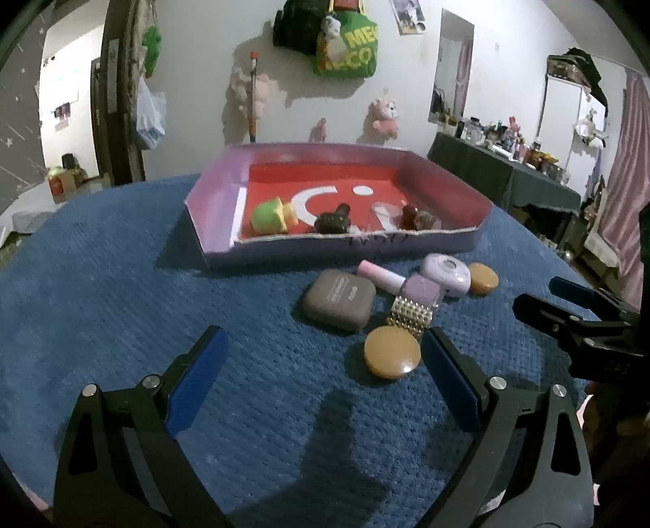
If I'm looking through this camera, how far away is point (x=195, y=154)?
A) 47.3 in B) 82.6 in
A)
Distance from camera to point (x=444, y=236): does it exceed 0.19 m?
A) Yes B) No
A)
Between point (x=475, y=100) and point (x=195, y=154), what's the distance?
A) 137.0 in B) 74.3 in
B)
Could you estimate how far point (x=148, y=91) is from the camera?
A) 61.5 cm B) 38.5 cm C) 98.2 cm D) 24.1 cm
A)
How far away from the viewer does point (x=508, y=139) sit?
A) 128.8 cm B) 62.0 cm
A)
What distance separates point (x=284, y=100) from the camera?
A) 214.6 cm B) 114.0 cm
B)
